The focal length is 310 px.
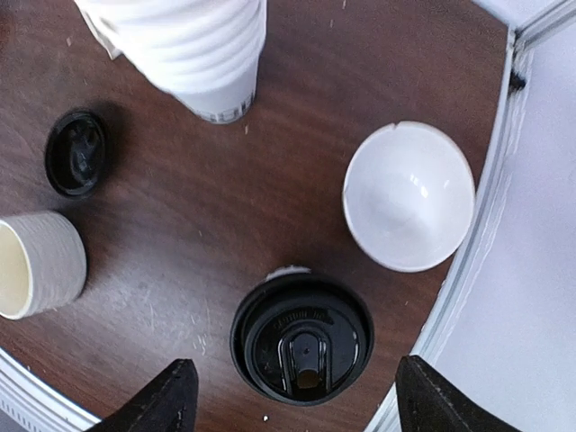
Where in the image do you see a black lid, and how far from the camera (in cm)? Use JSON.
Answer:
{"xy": [301, 337], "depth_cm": 15.9}

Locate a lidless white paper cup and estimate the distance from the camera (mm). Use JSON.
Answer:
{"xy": [409, 193], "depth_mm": 273}

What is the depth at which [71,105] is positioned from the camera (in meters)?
0.264

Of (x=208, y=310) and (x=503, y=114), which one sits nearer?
(x=208, y=310)

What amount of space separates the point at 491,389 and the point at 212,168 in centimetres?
34.8

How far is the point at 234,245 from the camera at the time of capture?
0.278 m

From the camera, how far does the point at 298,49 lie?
0.922 feet

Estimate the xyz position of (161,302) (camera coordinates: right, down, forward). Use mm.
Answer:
(-129, 88, 273)

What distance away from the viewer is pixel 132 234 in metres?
0.271

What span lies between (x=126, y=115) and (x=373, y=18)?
288mm

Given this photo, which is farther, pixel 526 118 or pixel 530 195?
pixel 526 118

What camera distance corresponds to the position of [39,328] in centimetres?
26.1

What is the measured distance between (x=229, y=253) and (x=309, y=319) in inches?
5.41

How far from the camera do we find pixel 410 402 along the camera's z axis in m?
0.076

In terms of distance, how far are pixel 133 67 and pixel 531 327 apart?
477 mm

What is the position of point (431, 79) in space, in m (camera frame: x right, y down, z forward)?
(0.153, -0.148, 0.291)

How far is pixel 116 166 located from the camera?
0.269m

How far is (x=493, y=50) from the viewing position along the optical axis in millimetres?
298

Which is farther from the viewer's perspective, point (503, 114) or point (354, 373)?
point (503, 114)
